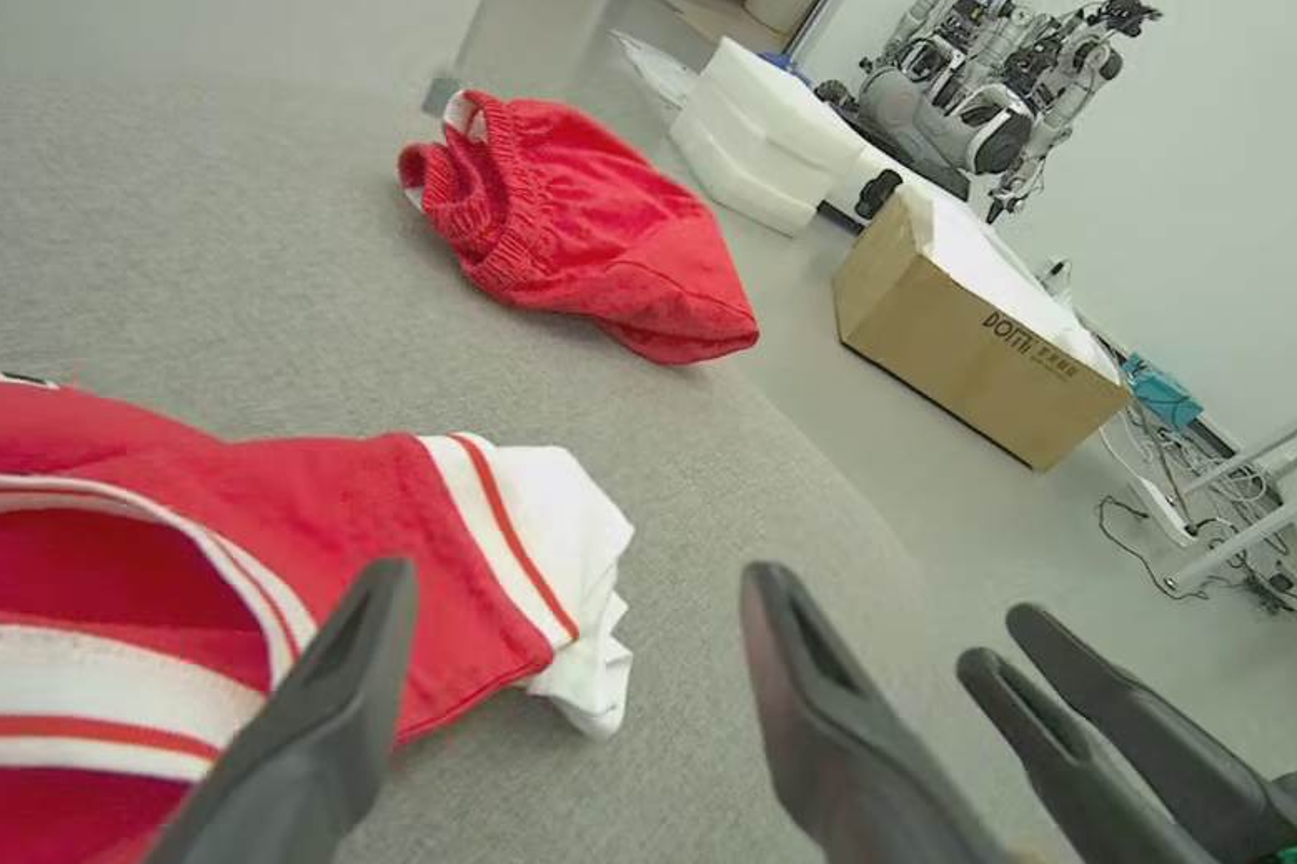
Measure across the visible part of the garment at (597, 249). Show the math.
Physical size ≈ 18.2 cm
Endpoints: (445, 134), (732, 350)
Size in the image = √((732 − 445)² + (350 − 134)²) = 359 px
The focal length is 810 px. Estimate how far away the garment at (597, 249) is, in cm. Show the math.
Depth = focal length × physical size / size in the image = 810 × 18.2 / 359 = 41.1 cm
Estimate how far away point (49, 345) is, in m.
0.229
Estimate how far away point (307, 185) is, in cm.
36.6
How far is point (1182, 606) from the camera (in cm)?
180.6
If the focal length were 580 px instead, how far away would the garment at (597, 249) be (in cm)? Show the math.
Depth = focal length × physical size / size in the image = 580 × 18.2 / 359 = 29.4 cm
